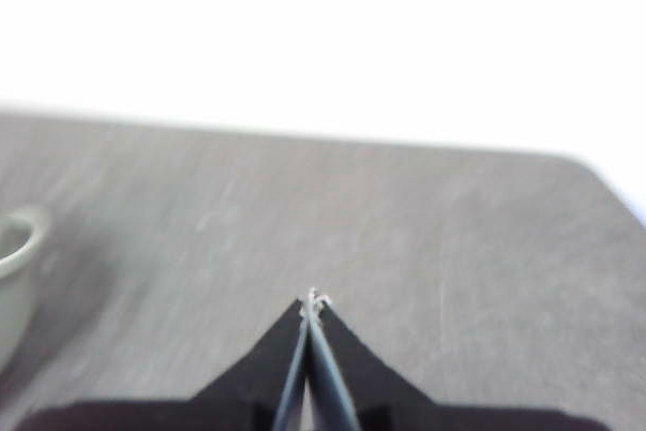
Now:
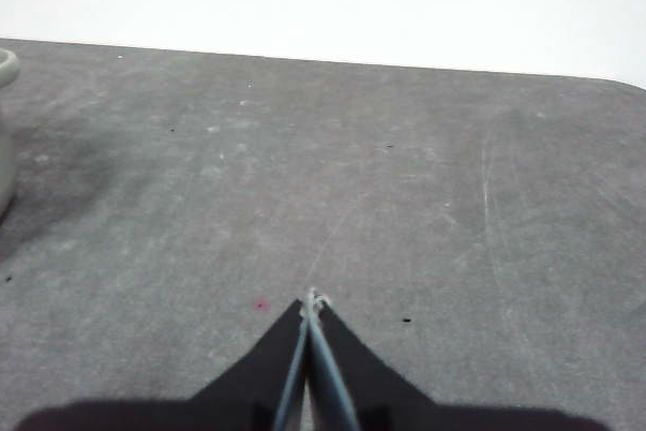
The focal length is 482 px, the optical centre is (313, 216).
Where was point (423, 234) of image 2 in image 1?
[390, 341]
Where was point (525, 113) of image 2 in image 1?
[482, 195]
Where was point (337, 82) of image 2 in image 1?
[314, 160]
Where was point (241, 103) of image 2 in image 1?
[226, 190]
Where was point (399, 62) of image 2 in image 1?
[369, 136]
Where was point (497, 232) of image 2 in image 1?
[453, 336]
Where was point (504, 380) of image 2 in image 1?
out of view
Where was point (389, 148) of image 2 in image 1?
[360, 241]
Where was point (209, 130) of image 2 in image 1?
[197, 224]
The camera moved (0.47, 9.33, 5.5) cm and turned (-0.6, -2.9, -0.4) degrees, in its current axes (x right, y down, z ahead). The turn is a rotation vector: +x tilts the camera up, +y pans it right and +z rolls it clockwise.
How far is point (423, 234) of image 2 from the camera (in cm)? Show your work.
Same point in image 1: (390, 341)
Lens distortion: small
With the camera's turn undone = (390, 341) rotated by (0.6, 2.9, 0.4) degrees = (414, 337)
Shift in y = 337 − 234 = 103 px
Pixels from centre = 337 − 216 = 121 px
Depth = (focal length × move down − pixels from centre × move ahead) ÷ shift = (482 × 9.33 − 121 × 5.5) ÷ 103 = (4497.06 − 665.5) ÷ 103 = 3831.56 ÷ 103 = 37.2 cm
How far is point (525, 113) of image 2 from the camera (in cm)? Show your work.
Same point in image 1: (482, 195)
Lens distortion: small
With the camera's turn undone = (482, 195) rotated by (0.6, 2.9, 0.4) degrees = (510, 191)
Shift in y = 191 − 113 = 78 px
Pixels from centre = 191 − 216 = -25 px
Depth = (focal length × move down − pixels from centre × move ahead) ÷ shift = (482 × 9.33 − (-25) × 5.5) ÷ 78 = (4497.06 − (-137.5)) ÷ 78 = 4634.56 ÷ 78 = 59.4 cm
